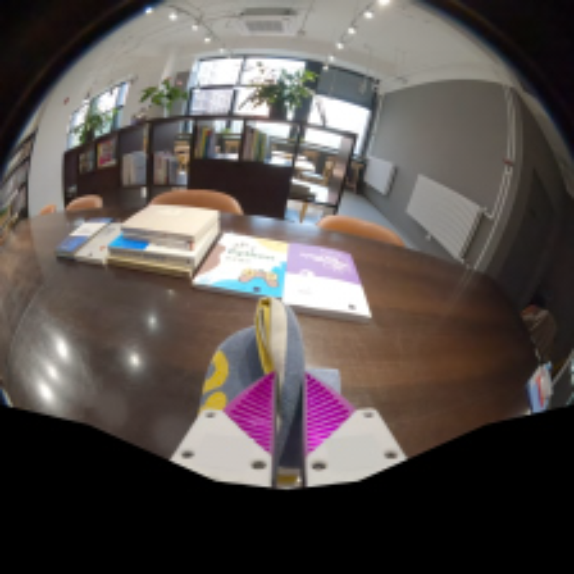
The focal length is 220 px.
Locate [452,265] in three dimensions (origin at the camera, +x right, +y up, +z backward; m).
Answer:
(0.785, 0.100, -0.851)

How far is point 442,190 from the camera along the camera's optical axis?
7.279ft

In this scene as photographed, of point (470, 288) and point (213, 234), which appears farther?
point (470, 288)

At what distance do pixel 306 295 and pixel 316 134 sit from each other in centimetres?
559.7

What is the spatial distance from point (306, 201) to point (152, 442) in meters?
1.628

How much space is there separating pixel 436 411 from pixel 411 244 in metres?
3.395

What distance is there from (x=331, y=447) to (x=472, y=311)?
2.649ft

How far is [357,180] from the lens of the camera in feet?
16.868

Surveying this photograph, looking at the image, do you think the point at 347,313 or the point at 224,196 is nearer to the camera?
the point at 347,313

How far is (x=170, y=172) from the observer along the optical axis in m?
1.412

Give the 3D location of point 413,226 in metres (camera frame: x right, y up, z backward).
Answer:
(2.020, 0.952, -3.091)

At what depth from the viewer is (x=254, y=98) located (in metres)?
1.198

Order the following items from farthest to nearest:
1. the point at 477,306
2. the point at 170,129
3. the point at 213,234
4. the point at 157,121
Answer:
the point at 170,129 → the point at 157,121 → the point at 477,306 → the point at 213,234

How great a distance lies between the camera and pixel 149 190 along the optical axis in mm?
1451

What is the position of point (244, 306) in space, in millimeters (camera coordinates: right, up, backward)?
(-82, -38, -425)

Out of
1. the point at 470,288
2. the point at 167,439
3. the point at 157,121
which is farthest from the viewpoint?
the point at 157,121

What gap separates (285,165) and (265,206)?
33.1cm

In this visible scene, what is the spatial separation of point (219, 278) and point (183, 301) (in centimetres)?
9.1

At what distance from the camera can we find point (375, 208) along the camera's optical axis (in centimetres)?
450.8

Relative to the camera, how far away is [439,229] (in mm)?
2331

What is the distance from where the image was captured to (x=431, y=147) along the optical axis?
7.804 ft

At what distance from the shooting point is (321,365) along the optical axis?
0.352 meters

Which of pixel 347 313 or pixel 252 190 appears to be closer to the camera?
pixel 347 313
